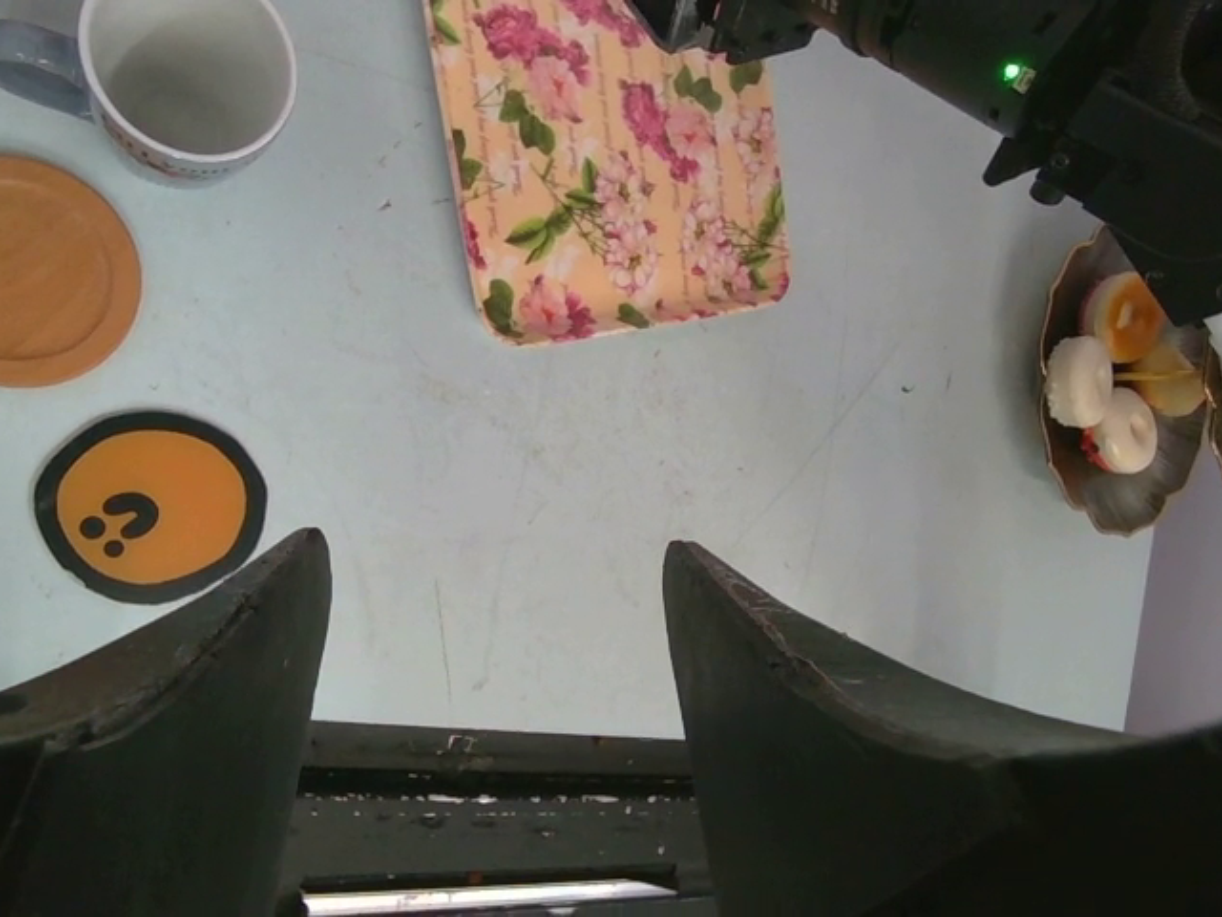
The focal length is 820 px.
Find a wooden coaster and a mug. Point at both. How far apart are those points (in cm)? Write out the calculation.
Wooden coaster: pixel (6, 256), depth ≈ 31.5 cm
Mug: pixel (174, 67), depth ≈ 32.4 cm
Gap across the image ≈ 9.9 cm
Depth gap = 32.4 - 31.5 = 0.9 cm
Total distance = √(gap across the image² + depth gap²) = √(9.9² + 0.9²) = 9.9 cm
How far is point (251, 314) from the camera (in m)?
0.365
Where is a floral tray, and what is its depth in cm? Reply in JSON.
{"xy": [613, 151], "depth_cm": 44.5}
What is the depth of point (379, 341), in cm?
39.3
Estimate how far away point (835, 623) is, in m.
0.552
